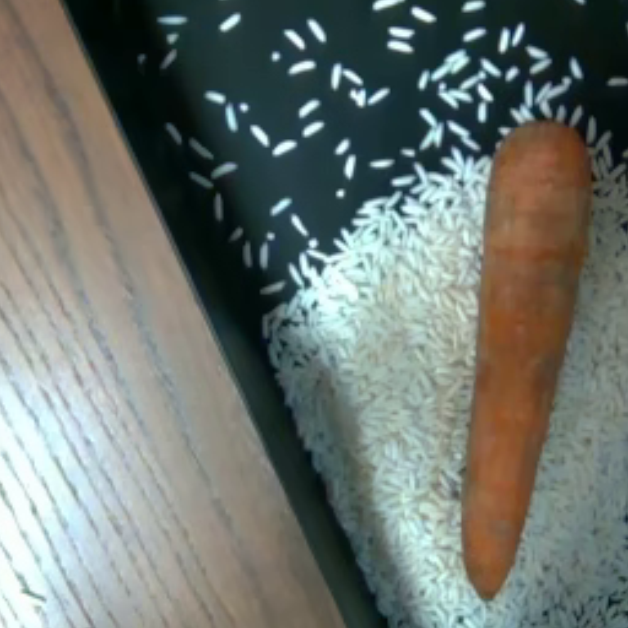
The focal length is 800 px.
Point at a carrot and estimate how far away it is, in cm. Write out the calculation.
Position in the image: (540, 177)
Edge pixels: (492, 598), (548, 122)
Apparent size = √((548 - 492)² + (598 - 122)²) = 479 px
Physical size ≈ 13.0 cm
Depth = focal length × physical size / apparent size = 800 × 13.0 / 479 = 21.7 cm
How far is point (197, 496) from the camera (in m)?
0.23
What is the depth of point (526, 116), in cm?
22.4
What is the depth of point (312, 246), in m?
0.22
